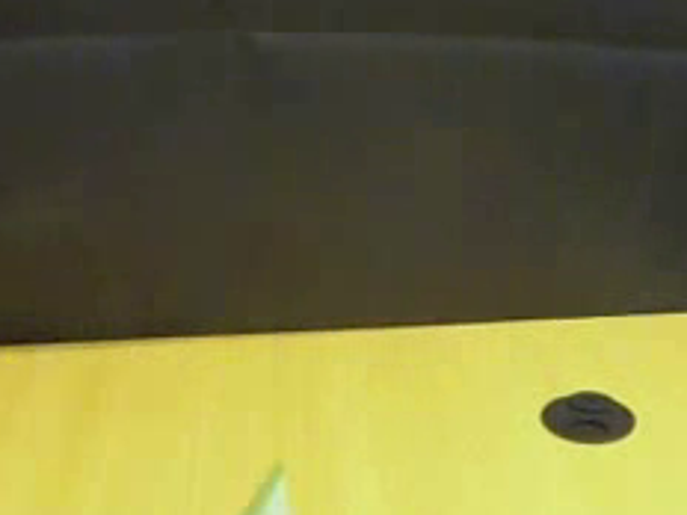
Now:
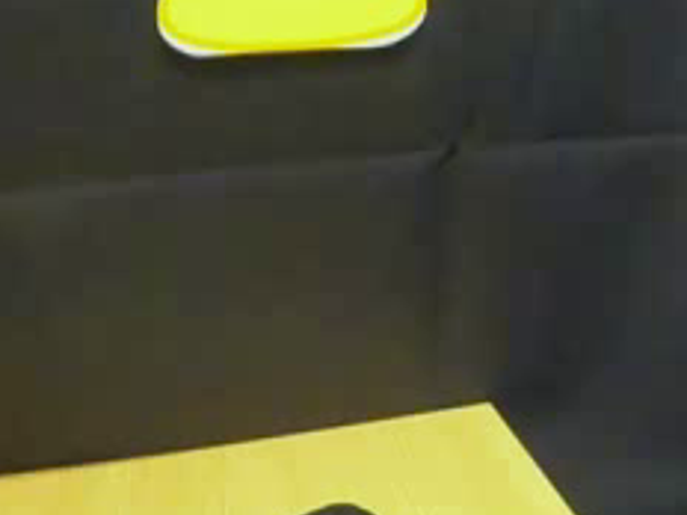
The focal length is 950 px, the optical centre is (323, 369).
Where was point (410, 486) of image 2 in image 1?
[654, 383]
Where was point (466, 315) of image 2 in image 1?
out of view
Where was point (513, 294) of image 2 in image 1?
out of view
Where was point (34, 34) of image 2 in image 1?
out of view
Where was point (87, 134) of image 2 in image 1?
out of view
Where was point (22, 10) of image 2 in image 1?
out of view
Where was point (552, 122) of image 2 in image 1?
out of view
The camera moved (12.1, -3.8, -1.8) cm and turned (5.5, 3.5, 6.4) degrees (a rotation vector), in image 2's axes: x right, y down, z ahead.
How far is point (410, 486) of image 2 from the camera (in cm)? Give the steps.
Same point in image 1: (654, 383)
Lens distortion: too large to triangulate
Depth ≈ 59.9 cm
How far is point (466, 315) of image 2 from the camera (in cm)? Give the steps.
Same point in image 1: out of view, so can't triangulate
Depth ≈ 66.1 cm
